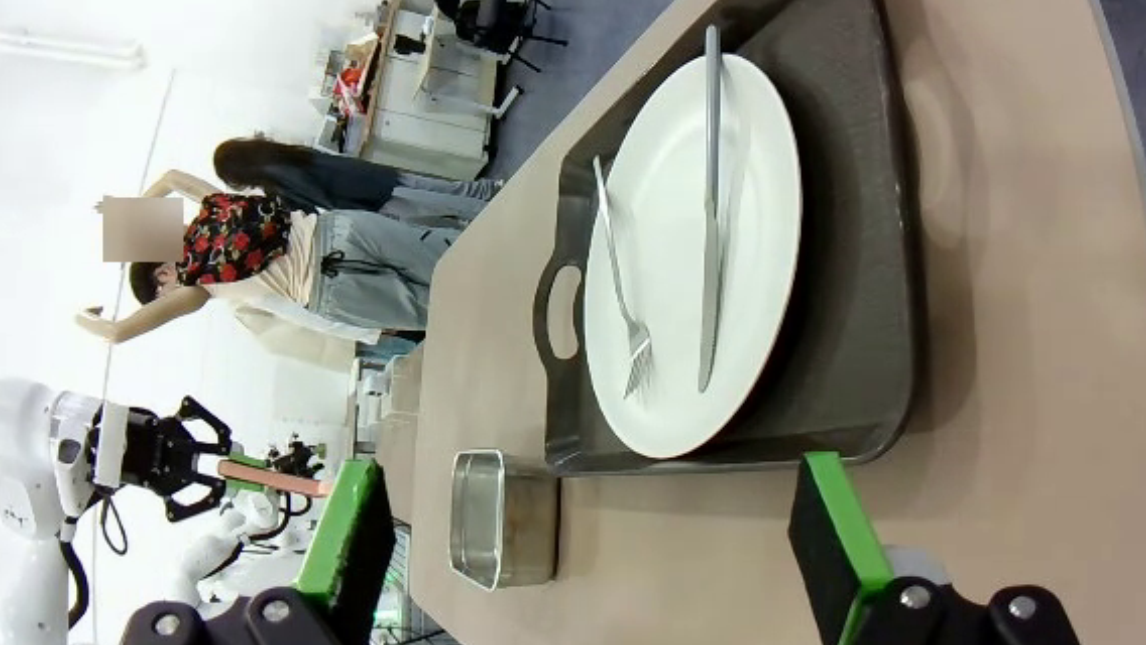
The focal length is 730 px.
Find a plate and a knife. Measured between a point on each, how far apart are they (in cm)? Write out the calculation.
Plate: at (753, 150), depth ~ 40.3 cm
Knife: at (711, 212), depth ~ 42.5 cm
Gap across the image ~ 4.0 cm
Depth gap = 42.5 - 40.3 = 2.2 cm
Total distance = sqrt(gap across the image**2 + depth gap**2) = sqrt(4.0**2 + 2.2**2) = 4.6 cm
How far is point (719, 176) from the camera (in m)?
0.430
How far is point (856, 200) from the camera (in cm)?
34.2
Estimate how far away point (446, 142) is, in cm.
462.0
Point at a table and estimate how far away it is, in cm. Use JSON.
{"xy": [1007, 150], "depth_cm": 26.5}
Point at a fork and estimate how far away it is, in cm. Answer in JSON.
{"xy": [620, 291], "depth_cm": 52.3}
